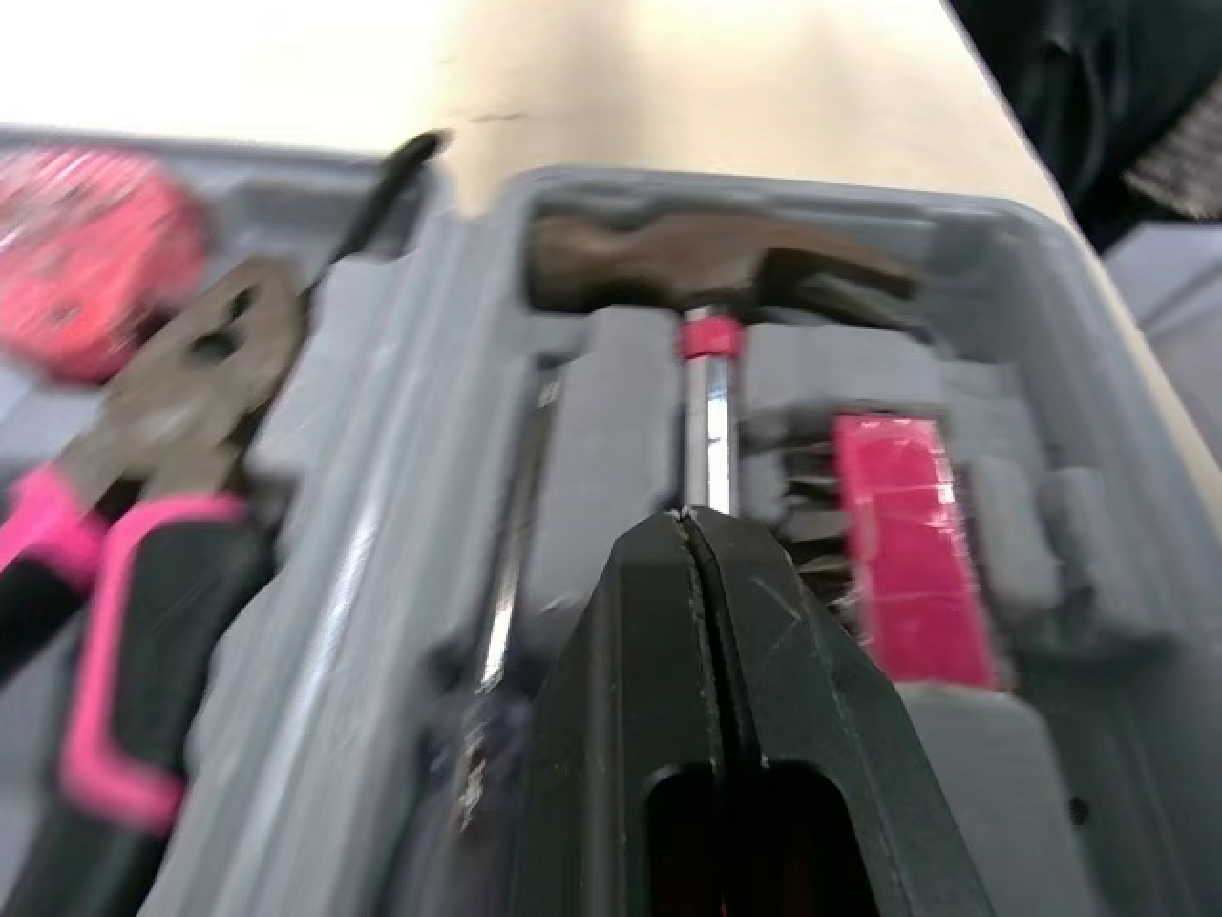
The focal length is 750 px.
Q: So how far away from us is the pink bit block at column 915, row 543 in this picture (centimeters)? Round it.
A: Roughly 11 centimeters from the viewpoint.
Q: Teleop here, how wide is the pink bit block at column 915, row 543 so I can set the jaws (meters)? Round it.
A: About 0.02 meters, judging by the image.
